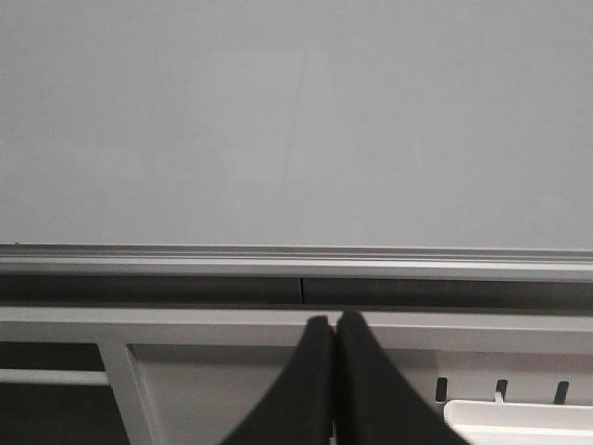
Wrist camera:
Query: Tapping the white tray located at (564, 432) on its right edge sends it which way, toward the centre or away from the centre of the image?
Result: toward the centre
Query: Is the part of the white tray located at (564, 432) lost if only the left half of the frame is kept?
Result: yes
